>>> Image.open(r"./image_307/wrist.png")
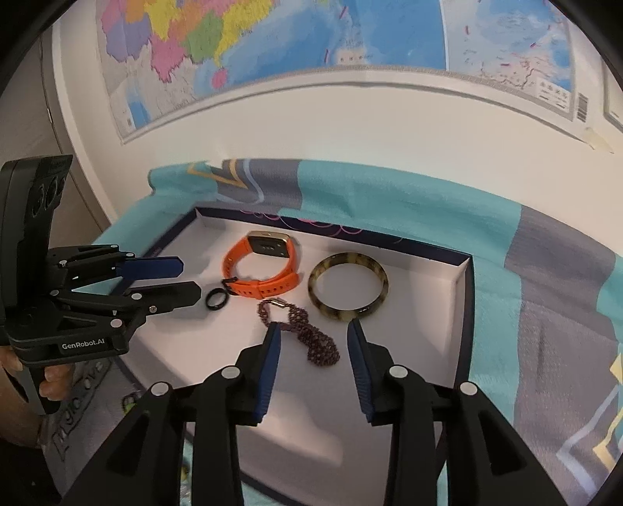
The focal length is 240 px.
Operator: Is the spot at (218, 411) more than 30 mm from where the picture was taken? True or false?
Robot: true
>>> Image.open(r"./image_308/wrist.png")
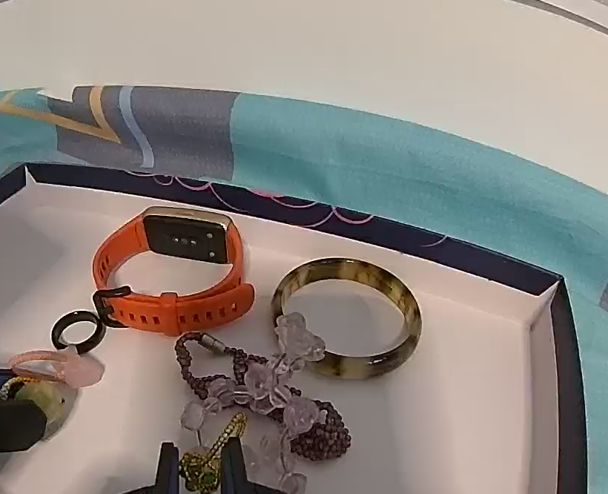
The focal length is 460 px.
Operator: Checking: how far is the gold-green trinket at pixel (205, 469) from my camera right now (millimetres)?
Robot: 116
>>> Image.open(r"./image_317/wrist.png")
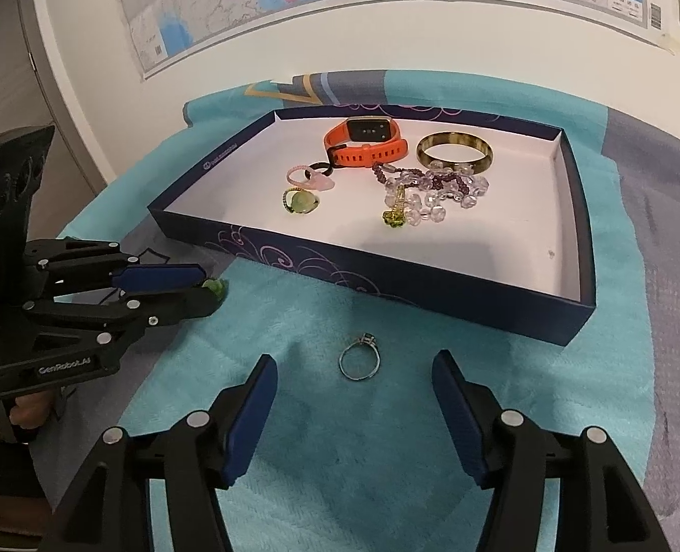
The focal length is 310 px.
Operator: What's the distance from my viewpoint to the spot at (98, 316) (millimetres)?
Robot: 108
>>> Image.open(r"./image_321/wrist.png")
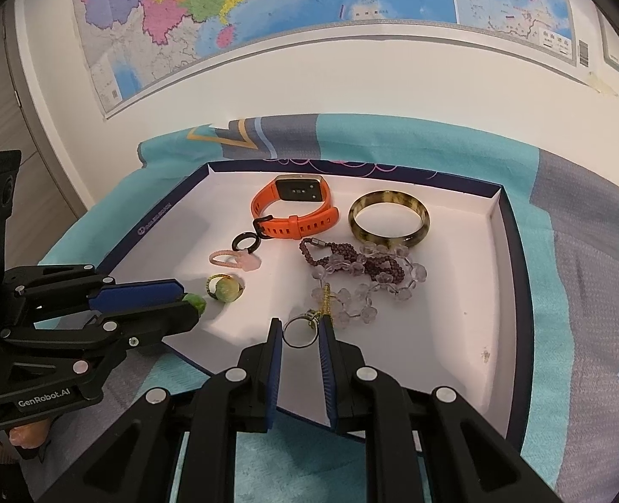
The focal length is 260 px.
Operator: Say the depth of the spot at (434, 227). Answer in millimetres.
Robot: 179
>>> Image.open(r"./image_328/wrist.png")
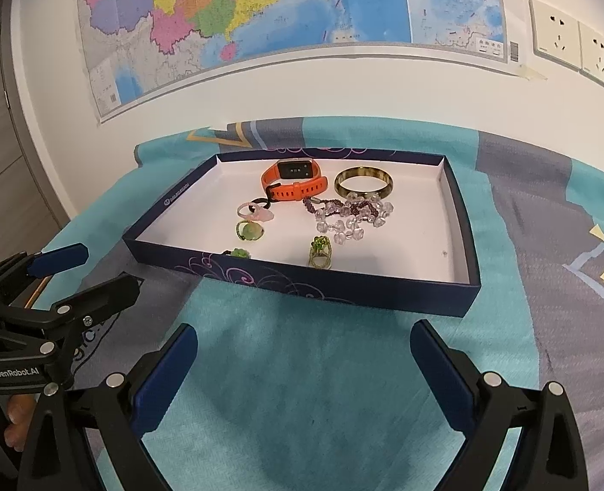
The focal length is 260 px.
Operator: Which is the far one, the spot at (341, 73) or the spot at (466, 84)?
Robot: spot at (341, 73)
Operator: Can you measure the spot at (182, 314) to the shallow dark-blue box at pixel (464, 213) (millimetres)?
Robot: 228
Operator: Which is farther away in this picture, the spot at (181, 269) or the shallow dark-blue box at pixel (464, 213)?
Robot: spot at (181, 269)
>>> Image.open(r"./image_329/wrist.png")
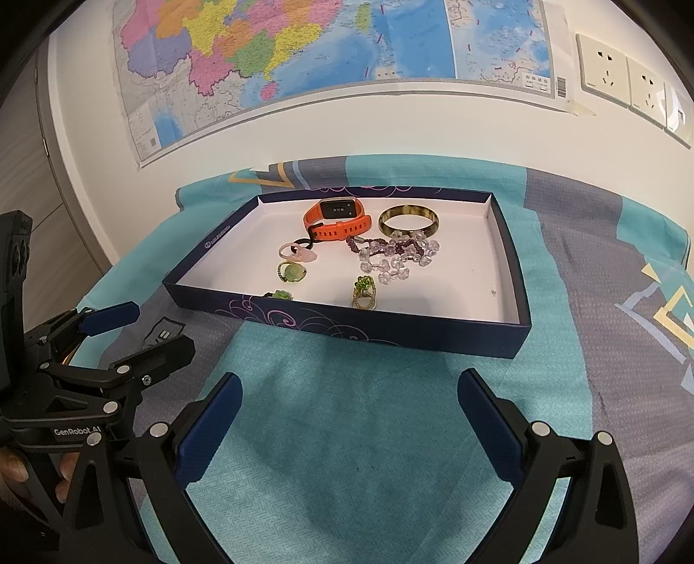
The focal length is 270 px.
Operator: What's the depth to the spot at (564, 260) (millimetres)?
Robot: 189
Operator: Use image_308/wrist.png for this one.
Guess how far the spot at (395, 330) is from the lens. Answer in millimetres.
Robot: 184
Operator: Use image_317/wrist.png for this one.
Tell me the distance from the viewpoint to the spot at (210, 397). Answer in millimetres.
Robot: 133
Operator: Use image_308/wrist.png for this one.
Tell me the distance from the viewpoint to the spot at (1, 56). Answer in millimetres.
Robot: 332
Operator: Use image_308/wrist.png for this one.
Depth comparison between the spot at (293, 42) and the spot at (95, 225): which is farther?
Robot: spot at (293, 42)
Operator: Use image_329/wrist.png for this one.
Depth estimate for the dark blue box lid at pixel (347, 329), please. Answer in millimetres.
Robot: 164
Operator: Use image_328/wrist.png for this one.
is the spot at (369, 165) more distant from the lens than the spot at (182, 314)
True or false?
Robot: true
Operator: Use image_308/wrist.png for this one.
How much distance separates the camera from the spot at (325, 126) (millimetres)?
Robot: 269
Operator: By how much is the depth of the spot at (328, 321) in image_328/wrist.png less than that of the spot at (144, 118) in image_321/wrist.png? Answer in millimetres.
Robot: 260
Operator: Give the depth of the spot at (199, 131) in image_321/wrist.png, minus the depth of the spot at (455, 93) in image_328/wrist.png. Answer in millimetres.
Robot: 101
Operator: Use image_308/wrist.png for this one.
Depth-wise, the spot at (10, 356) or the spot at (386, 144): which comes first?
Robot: spot at (10, 356)
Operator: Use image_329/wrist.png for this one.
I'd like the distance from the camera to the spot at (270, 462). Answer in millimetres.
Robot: 120
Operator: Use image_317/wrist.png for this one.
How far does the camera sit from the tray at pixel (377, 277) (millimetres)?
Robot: 138
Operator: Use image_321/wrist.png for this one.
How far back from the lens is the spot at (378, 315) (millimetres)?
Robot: 140
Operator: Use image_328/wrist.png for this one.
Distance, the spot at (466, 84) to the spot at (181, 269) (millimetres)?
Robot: 399
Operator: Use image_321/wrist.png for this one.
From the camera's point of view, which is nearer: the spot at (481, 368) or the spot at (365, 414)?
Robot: spot at (365, 414)
